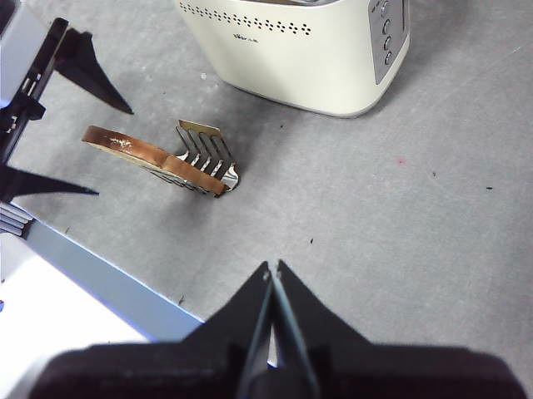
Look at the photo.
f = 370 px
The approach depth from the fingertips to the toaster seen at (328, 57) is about 11.3 inches.
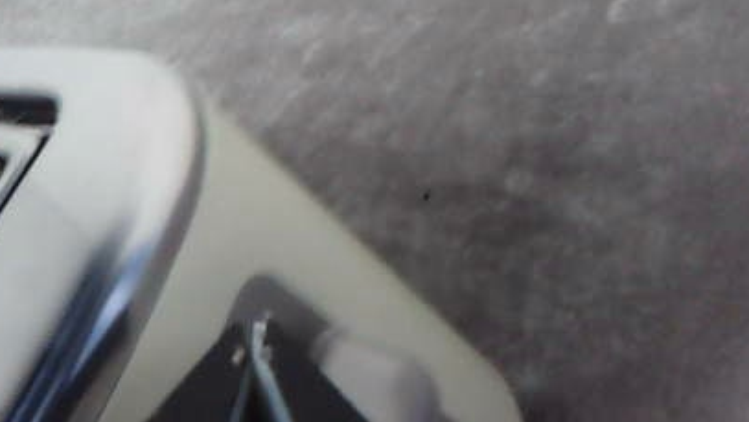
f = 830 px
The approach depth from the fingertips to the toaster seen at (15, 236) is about 1.8 inches.
